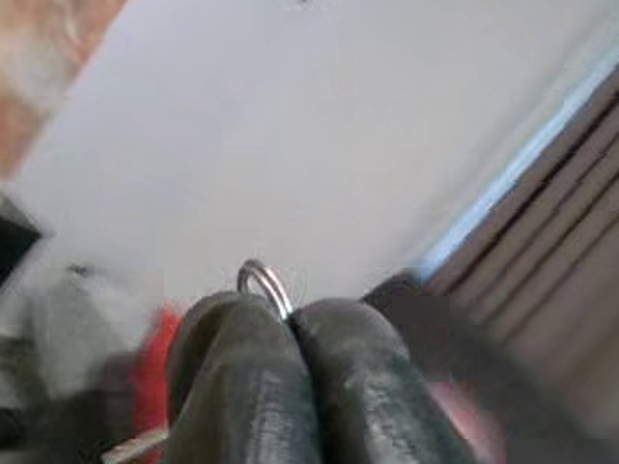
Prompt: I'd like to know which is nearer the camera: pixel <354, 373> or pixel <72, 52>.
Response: Pixel <354, 373>.

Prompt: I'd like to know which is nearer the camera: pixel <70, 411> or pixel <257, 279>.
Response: Pixel <257, 279>.

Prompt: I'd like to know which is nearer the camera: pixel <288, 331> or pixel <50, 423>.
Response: Pixel <288, 331>.

